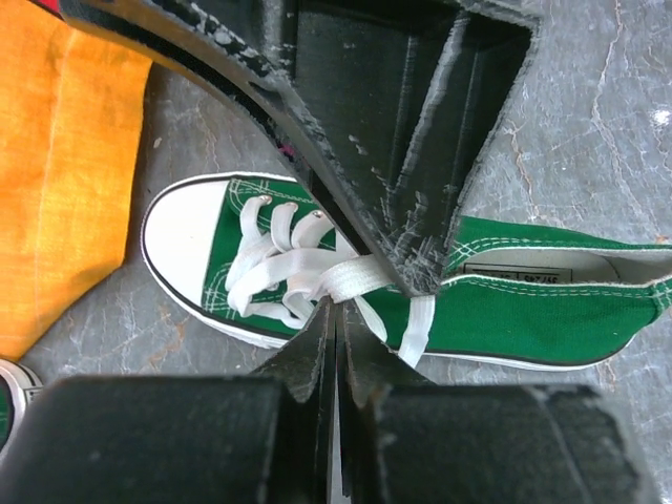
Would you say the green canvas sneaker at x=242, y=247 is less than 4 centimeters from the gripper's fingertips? No
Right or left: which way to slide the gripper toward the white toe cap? left
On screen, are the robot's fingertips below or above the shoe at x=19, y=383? Above
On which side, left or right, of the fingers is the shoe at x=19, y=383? left
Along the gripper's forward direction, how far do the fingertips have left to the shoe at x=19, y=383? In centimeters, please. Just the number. 1.7
